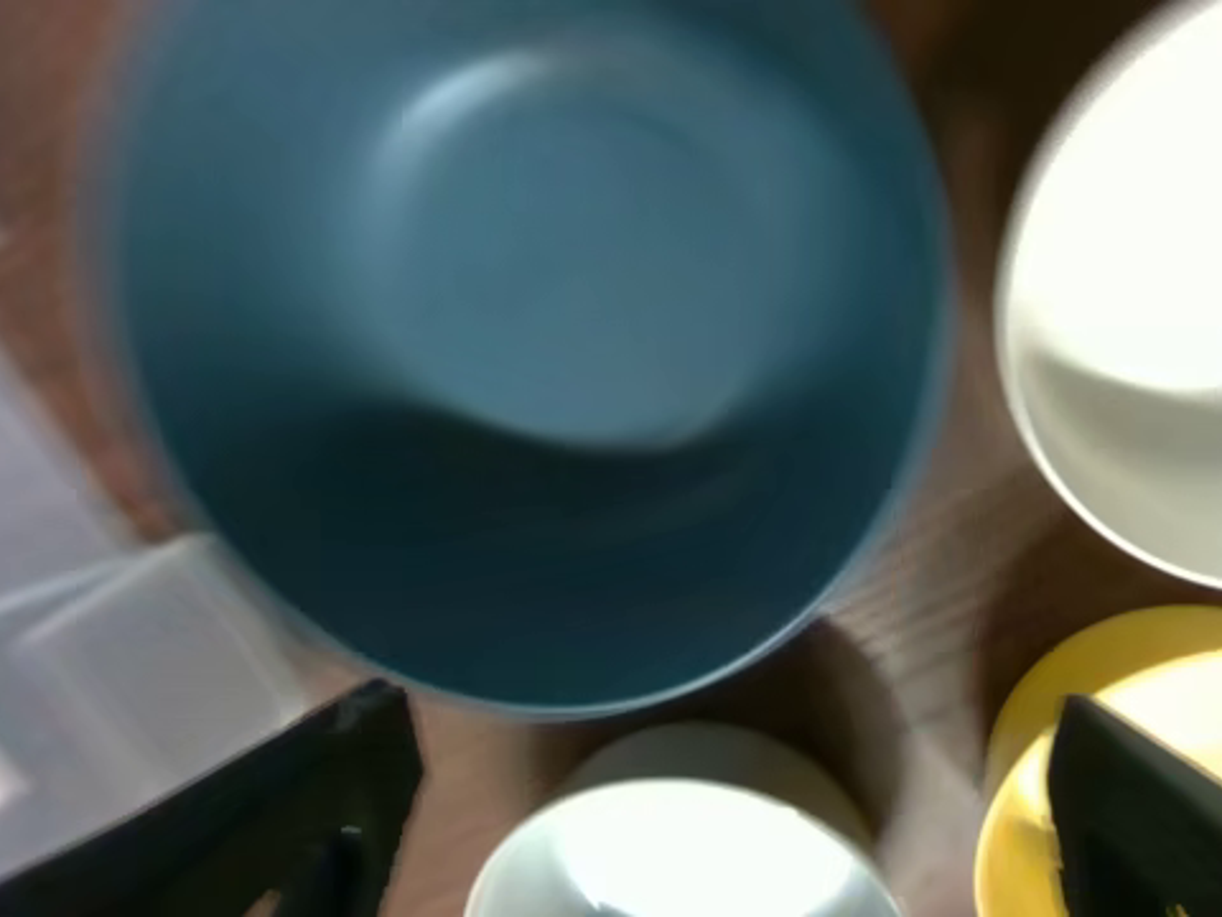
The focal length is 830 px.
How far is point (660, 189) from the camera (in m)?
0.206
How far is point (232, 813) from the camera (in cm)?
7.1
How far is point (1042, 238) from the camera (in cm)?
19.7
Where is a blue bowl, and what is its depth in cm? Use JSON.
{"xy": [520, 240], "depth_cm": 21.3}
